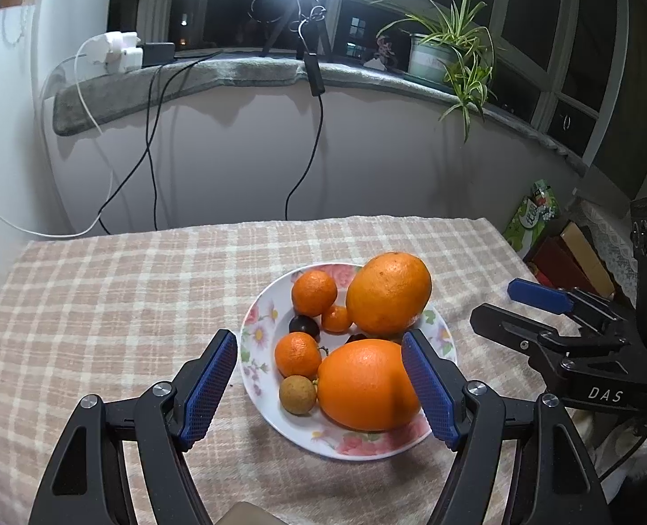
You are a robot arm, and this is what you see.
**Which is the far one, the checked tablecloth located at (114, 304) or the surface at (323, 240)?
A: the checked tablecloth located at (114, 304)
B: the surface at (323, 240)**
B

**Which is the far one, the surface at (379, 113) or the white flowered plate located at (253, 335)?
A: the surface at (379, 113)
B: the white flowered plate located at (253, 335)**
A

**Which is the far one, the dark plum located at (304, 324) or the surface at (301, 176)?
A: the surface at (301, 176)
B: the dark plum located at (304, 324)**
A

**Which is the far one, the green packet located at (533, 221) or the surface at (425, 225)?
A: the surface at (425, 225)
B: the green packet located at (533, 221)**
B

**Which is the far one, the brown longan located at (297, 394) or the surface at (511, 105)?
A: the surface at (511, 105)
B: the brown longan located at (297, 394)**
A

